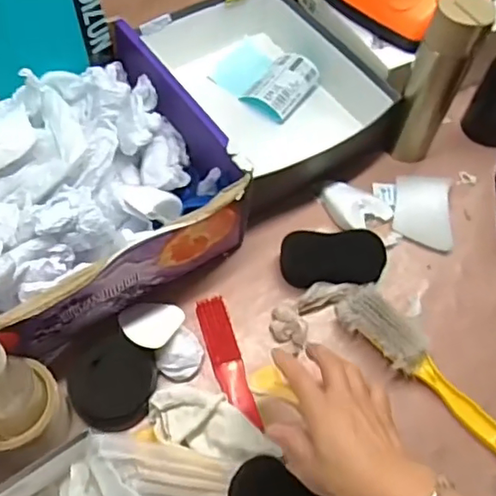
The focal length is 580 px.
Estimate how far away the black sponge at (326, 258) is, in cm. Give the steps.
Endpoints: (279, 260), (386, 258)
Real span ≈ 13.1 cm
Span in the image = √((386 - 279)² + (260 - 258)²) = 107 px
Distance = focal length × real span / span in the image = 580 × 13.1 / 107 = 71.0 cm
